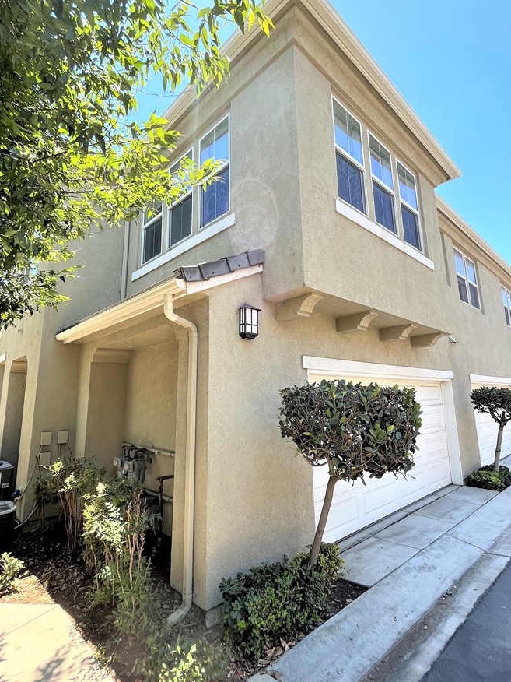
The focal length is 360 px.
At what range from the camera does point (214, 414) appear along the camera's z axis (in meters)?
4.19

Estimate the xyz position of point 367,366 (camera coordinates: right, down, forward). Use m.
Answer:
(2.06, 0.46, 6.54)

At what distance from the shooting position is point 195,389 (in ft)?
14.3

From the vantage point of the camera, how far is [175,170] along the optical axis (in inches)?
305

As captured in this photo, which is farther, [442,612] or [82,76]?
[442,612]

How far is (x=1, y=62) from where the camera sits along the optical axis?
2.39 meters

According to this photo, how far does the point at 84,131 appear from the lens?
2804 millimetres

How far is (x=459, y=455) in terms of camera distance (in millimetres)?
9383

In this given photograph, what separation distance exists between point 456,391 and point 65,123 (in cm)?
1029

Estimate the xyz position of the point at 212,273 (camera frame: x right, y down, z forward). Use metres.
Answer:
(-0.51, -0.81, 4.27)

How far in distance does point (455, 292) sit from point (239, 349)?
8.94 meters

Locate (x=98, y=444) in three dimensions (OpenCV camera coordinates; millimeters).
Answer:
(-3106, 2032, 7124)

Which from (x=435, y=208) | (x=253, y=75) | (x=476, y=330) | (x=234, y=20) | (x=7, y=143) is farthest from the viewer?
(x=476, y=330)

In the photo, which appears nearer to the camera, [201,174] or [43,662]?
[43,662]

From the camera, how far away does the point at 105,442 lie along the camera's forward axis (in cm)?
722

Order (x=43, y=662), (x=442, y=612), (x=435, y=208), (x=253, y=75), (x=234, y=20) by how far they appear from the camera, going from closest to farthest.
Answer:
(x=234, y=20), (x=43, y=662), (x=442, y=612), (x=253, y=75), (x=435, y=208)

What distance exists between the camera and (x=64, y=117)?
9.17 ft

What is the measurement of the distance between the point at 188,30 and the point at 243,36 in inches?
145

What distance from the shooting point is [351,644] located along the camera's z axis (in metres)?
3.55

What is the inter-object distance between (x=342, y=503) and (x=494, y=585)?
7.19 ft

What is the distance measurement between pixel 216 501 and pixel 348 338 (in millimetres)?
3563

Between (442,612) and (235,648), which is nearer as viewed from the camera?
(235,648)

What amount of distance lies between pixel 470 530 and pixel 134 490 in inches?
231
